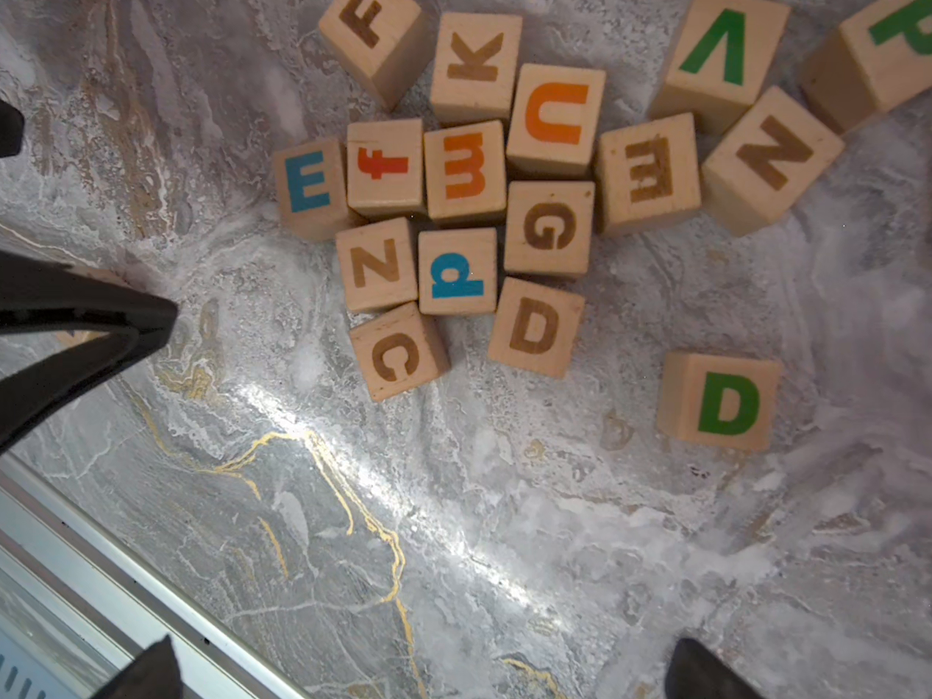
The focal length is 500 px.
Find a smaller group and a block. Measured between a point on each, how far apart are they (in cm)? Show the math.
Smaller group: pixel (560, 182), depth ≈ 17.6 cm
Block: pixel (908, 41), depth ≈ 15.2 cm
Offset in the image plane ≈ 10.5 cm
Depth offset = 17.6 - 15.2 = 2.4 cm
Straight-line distance = sqrt(offset in the image plane^2 + depth offset^2) = sqrt(10.5^2 + 2.4^2) = 10.8 cm
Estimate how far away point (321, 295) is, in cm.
23.0
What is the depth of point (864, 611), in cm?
19.5
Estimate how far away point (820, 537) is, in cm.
19.6
